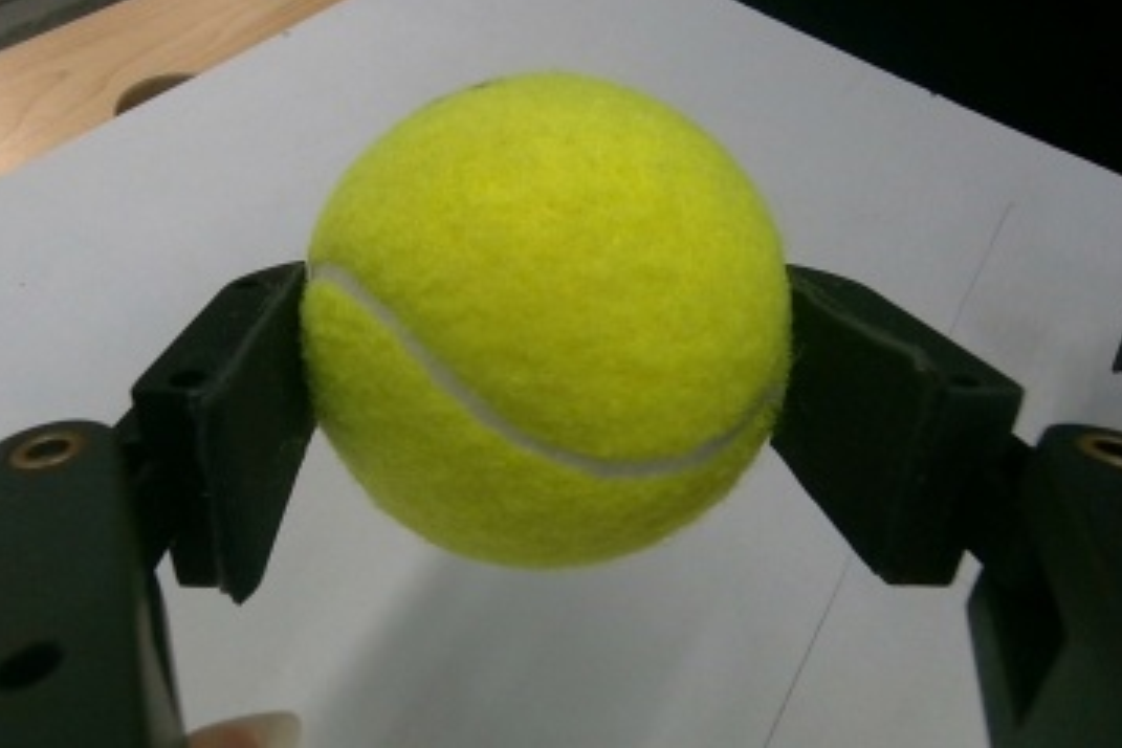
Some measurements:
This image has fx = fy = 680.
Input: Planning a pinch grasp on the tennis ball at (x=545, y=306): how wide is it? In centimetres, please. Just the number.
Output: 6.6
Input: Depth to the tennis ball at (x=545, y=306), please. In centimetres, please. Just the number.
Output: 7.9
